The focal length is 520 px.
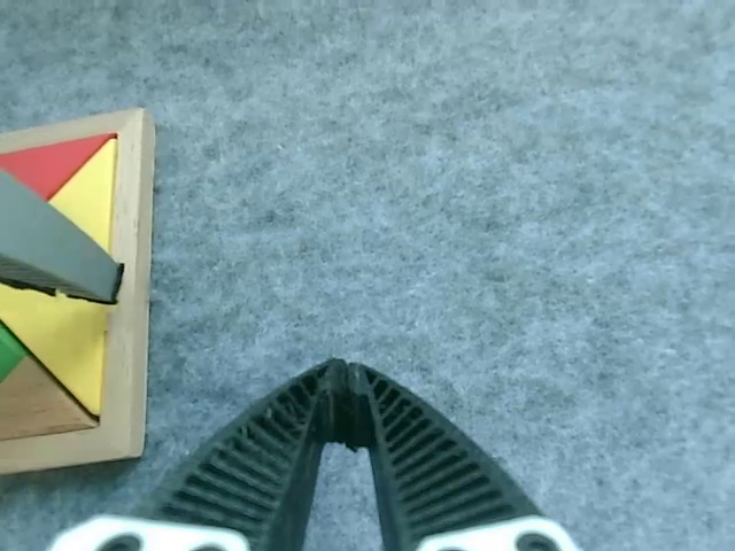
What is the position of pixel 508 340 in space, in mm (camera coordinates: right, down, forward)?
(37, 19, 152)

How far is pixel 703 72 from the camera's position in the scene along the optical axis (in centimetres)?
17.0

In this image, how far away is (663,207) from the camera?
0.517 feet

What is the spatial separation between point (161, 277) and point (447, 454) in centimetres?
12.1

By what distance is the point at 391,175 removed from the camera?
0.570 feet

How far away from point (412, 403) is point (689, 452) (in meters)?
0.08

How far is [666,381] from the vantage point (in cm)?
14.3

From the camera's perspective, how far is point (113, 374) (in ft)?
0.51

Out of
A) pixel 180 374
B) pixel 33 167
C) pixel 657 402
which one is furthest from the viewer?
pixel 33 167

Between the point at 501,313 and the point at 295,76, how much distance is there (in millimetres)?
115

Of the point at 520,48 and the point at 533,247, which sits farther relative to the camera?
the point at 520,48

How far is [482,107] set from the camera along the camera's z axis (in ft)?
0.58

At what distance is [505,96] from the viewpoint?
6.99 inches

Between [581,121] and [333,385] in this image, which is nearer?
[333,385]

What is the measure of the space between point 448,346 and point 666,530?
72 mm

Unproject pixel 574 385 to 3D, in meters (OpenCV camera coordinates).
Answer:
(0.054, 0.031, 0.146)

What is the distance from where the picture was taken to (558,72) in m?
0.18

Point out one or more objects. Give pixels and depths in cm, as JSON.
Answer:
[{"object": "tray", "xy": [136, 288], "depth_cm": 16.4}]
